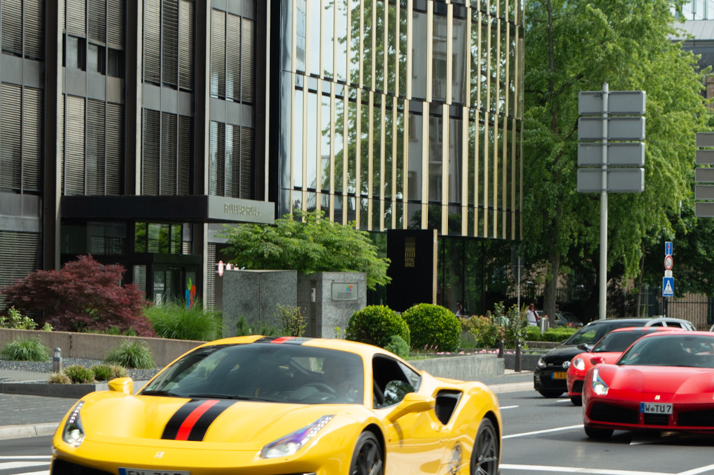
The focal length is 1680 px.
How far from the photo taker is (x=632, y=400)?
20.7 meters

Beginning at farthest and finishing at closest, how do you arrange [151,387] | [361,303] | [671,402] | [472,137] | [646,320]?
[472,137], [361,303], [646,320], [671,402], [151,387]

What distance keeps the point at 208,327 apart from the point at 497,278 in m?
34.2

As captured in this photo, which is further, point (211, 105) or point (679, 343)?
point (211, 105)

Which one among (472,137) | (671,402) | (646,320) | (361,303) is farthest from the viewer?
(472,137)

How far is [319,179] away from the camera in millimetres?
57096

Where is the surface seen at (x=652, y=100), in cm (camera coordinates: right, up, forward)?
(1170, 539, 6659)

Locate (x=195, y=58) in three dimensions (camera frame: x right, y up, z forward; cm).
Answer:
(-500, 555, 5246)

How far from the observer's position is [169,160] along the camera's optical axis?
51159mm

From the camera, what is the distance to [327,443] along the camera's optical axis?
11127 millimetres

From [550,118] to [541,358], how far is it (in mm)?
38441

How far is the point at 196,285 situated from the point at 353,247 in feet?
24.9

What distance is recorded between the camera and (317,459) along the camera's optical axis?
434 inches

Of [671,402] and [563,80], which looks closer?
[671,402]

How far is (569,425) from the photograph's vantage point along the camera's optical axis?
24.2 metres

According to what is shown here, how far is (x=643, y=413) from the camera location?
67.8ft

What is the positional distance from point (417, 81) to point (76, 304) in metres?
26.9

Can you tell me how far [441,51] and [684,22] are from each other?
11.6m

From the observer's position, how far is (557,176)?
6968 cm

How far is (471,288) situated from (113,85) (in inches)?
929

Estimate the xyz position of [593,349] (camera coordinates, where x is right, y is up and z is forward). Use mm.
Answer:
(4332, -2043, 30731)

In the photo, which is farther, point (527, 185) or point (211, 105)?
point (527, 185)

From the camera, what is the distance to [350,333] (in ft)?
122
